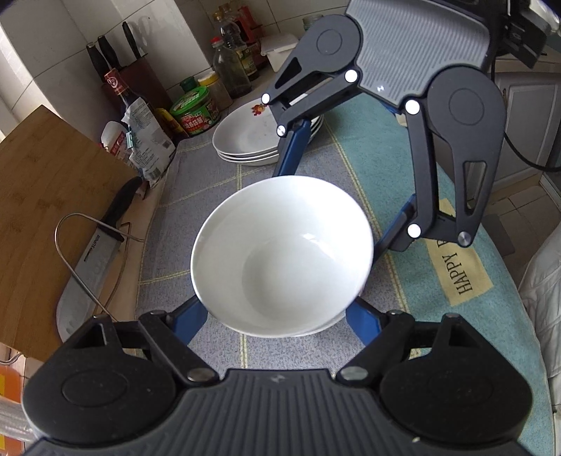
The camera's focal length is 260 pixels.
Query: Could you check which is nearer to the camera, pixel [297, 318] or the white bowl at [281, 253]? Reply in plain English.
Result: Of pixel [297, 318] and the white bowl at [281, 253], the camera is closer to pixel [297, 318].
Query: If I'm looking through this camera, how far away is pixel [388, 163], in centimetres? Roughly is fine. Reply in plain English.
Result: Pixel [388, 163] lies at roughly 31 cm from the camera.
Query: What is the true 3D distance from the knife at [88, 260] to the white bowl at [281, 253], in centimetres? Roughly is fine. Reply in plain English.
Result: The straight-line distance between the knife at [88, 260] and the white bowl at [281, 253] is 26 cm.
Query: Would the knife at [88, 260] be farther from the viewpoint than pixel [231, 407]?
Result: yes
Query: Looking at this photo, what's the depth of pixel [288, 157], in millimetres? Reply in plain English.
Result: In camera coordinates, pixel [288, 157] has a depth of 170 mm.
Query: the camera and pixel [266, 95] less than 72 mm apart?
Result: no
